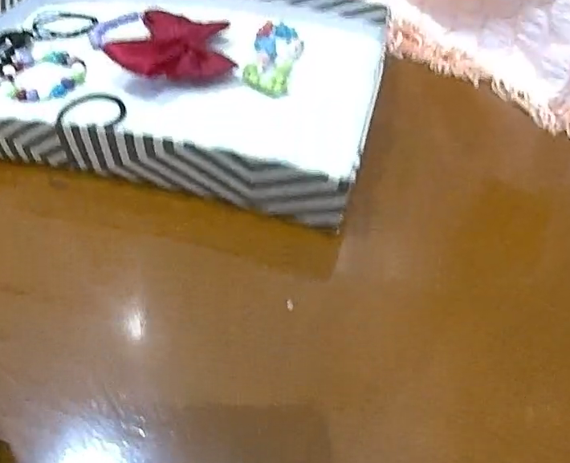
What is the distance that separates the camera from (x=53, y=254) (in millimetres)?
217

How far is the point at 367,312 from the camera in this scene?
0.693 feet

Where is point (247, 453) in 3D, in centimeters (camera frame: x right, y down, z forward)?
(-1.2, 7.9, 16.3)

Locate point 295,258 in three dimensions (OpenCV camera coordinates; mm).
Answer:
(5, 12, 227)

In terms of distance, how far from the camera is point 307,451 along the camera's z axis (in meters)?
0.166

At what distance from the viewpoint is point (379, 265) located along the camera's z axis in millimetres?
230

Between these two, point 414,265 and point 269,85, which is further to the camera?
point 269,85

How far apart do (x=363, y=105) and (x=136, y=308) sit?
0.200m

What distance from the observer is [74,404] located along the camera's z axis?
168mm

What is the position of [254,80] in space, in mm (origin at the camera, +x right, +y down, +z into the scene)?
(-16, -100, 314)

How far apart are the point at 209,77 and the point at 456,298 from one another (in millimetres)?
209

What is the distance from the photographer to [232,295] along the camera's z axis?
0.686 feet

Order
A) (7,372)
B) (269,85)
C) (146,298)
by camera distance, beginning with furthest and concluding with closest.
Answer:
1. (269,85)
2. (146,298)
3. (7,372)

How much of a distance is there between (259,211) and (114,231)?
7.2 cm

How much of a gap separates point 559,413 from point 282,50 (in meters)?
0.292

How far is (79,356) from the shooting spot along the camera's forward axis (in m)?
0.182

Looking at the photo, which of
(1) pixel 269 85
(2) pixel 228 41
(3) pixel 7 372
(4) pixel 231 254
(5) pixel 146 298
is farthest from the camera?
(2) pixel 228 41

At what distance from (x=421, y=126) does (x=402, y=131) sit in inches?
0.73

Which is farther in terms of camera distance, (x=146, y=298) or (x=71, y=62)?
(x=71, y=62)

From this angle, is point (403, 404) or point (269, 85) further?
point (269, 85)

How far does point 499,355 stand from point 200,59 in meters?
0.243

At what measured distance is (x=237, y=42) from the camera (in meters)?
0.357

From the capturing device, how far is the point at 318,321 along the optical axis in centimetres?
20.5
